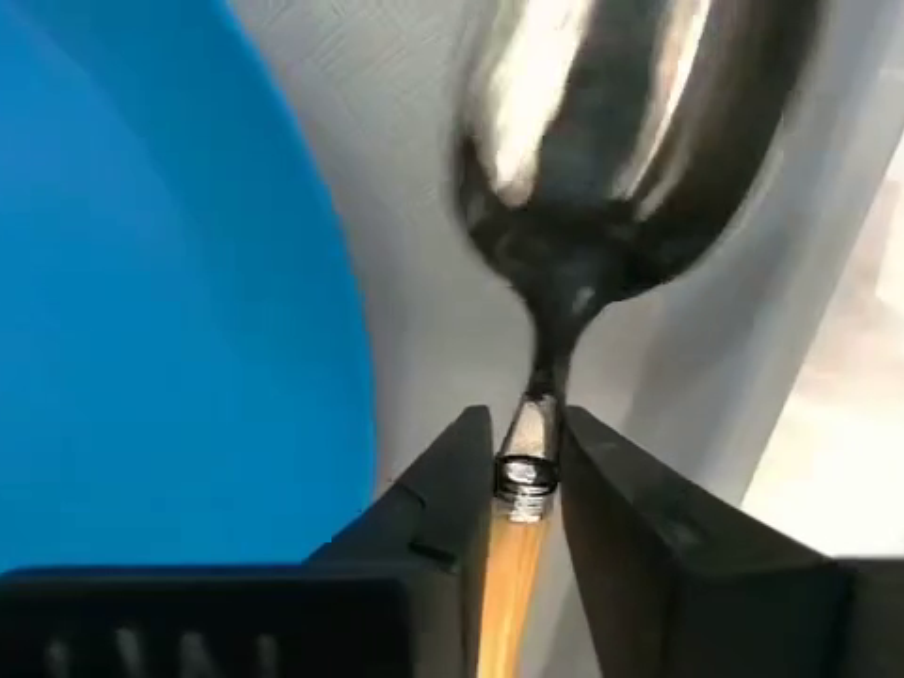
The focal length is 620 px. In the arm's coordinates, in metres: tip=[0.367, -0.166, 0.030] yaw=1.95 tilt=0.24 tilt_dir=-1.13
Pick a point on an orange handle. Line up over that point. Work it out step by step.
Orange handle: at (518, 518)
Where the gripper would land: (539, 442)
Offset right in the picture ≈ -0.001 m
Offset up in the picture ≈ -0.005 m
Picture right, in the arm's axes = (cos(yaw), sin(yaw)) = (cos(1.95), sin(1.95)) = (-0.370, 0.929)
Picture up, in the arm's axes = (-sin(yaw), cos(yaw)) = (-0.929, -0.370)
Move = offset right × picture right + offset up × picture up = -0.001 × (-0.370, 0.929) + (-0.005) × (-0.929, -0.370) = (0.005, 0.001) m
New position = tip + move = (0.367, -0.166) + (0.005, 0.001) = (0.372, -0.165) m
Distance to move = √(0.005² + 0.001²) = 0.005 m
Lined up to begin with (within 0.02 m)? 0.005 < 0.02, so yes
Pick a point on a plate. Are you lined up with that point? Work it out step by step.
Plate: at (70, 283)
Where the gripper would land: (539, 442)
Offset right in the picture ≈ -0.124 m
Offset up in the picture ≈ 0.014 m
Picture right, in the arm's axes = (cos(yaw), sin(yaw)) = (cos(1.95), sin(1.95)) = (-0.370, 0.929)
Picture up, in the arm's axes = (-sin(yaw), cos(yaw)) = (-0.929, -0.370)
Move = offset right × picture right + offset up × picture up = -0.124 × (-0.370, 0.929) + 0.014 × (-0.929, -0.370) = (0.033, -0.120) m
New position = tip + move = (0.367, -0.166) + (0.033, -0.120) = (0.400, -0.286) m
Distance to move = √(0.033² + (-0.120)²) = 0.124 m
Lined up (within 0.02 m)? 0.124 ≥ 0.02, so no
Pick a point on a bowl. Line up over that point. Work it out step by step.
Bowl: at (106, 302)
Where the gripper would land: (539, 442)
Offset right in the picture ≈ -0.114 m
Offset up in the picture ≈ 0.010 m
Picture right, in the arm's axes = (cos(yaw), sin(yaw)) = (cos(1.95), sin(1.95)) = (-0.370, 0.929)
Picture up, in the arm's axes = (-sin(yaw), cos(yaw)) = (-0.929, -0.370)
Move = offset right × picture right + offset up × picture up = -0.114 × (-0.370, 0.929) + 0.010 × (-0.929, -0.370) = (0.033, -0.110) m
New position = tip + move = (0.367, -0.166) + (0.033, -0.110) = (0.400, -0.276) m
Distance to move = √(0.033² + (-0.110)²) = 0.115 m
Lined up to begin with (within 0.02 m)? 0.115 ≥ 0.02, so no
